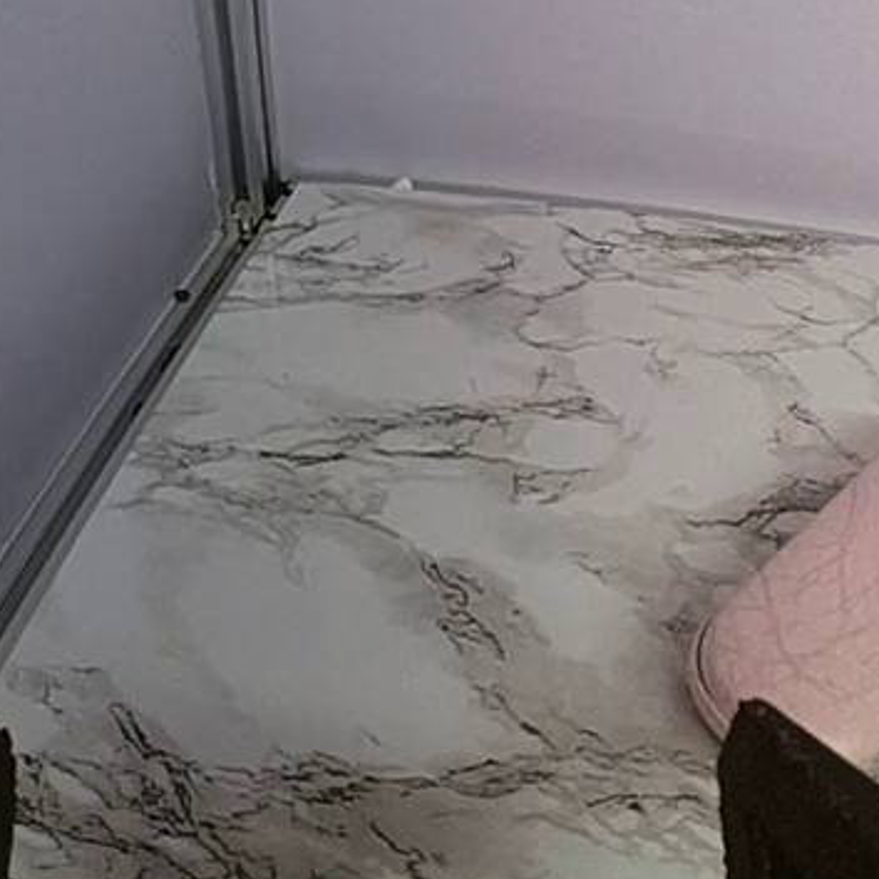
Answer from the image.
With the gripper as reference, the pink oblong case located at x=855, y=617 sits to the right.
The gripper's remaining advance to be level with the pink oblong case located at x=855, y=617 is 7 cm.
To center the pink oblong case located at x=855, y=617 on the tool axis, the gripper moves 13 cm to the right and 6 cm down.
